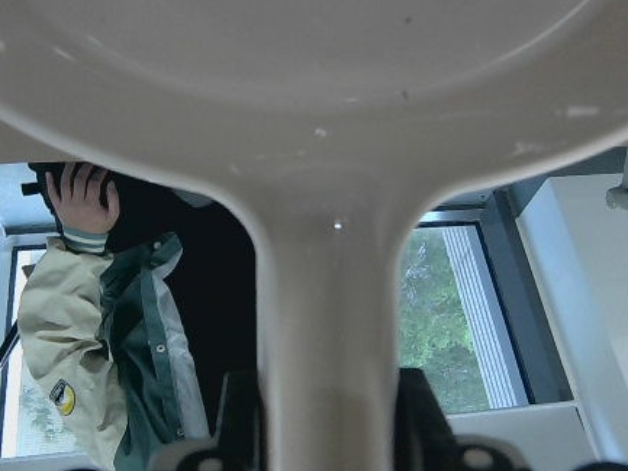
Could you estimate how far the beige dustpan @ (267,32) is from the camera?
0.188 m.
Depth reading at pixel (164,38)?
0.185 m.
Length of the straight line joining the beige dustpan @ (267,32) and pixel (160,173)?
0.064 m.
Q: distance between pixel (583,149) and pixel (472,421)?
2.051 m.
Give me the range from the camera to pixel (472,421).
2.073 m.
